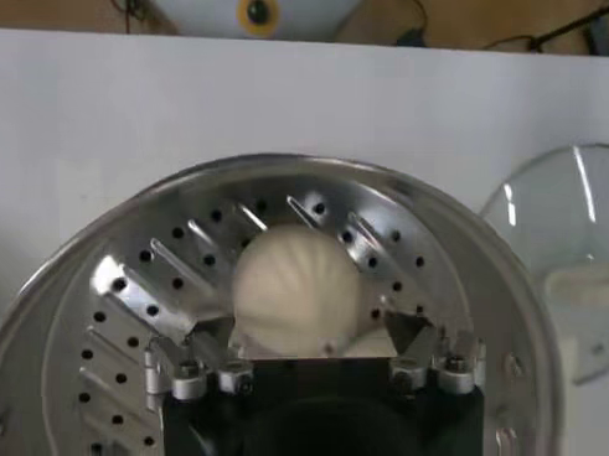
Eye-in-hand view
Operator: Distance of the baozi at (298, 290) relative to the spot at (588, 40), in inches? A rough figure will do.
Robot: They're about 56 inches apart.
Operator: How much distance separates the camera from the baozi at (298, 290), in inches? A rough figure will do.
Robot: Approximately 9 inches.
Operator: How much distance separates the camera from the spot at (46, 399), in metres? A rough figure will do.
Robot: Looks like 0.23 metres.
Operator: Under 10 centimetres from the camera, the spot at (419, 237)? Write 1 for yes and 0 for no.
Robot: 0
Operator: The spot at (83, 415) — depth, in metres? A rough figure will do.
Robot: Close to 0.24 metres.
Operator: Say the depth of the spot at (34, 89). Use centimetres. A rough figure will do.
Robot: Estimated at 34 centimetres.
